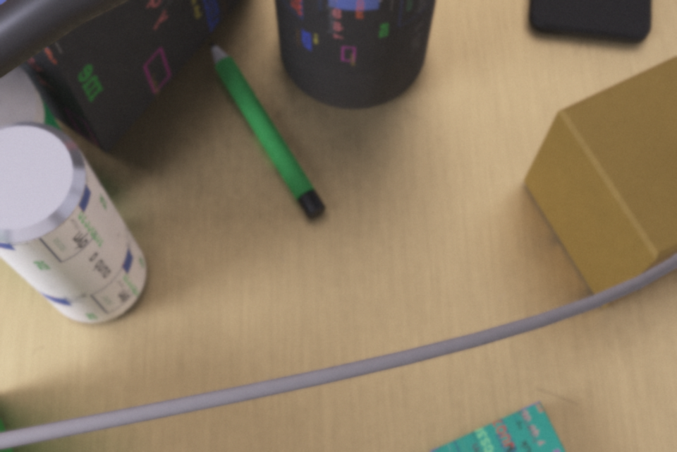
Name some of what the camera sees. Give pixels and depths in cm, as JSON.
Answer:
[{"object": "marker", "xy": [268, 134], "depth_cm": 50.3}]

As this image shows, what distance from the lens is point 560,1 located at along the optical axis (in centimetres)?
53.9

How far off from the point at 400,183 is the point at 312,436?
14.7 cm

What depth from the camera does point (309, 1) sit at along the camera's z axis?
1.420ft

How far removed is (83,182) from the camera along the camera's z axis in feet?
1.192

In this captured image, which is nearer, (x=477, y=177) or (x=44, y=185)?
(x=44, y=185)

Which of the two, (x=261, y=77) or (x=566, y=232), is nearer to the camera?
(x=566, y=232)

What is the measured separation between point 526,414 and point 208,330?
0.168 metres

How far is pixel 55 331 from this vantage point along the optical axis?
475 mm

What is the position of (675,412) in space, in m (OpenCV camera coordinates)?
(0.172, 0.096, 0.462)

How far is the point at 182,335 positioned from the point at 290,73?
0.534ft

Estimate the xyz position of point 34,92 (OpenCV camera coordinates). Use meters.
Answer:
(-0.142, -0.063, 0.423)

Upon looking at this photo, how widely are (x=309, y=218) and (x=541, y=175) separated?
127mm

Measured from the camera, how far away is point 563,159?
444 millimetres

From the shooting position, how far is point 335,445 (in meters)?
0.455

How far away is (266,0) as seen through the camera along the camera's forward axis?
0.548 m

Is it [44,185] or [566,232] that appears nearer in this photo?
[44,185]

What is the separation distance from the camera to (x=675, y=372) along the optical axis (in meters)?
0.469
